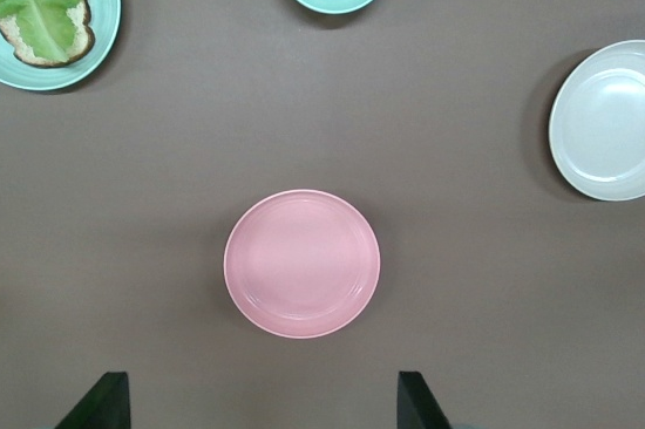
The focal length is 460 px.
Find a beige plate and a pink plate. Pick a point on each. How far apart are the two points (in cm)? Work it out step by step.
Beige plate: pixel (613, 120), depth ≈ 56.9 cm
Pink plate: pixel (301, 263), depth ≈ 59.6 cm
Offset in the image plane ≈ 43.4 cm
Depth offset = 59.6 - 56.9 = 2.7 cm
Straight-line distance = sqrt(offset in the image plane^2 + depth offset^2) = sqrt(43.4^2 + 2.7^2) = 43.5 cm
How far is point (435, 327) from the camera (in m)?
0.623
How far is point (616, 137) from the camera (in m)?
0.573
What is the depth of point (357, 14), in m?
0.541
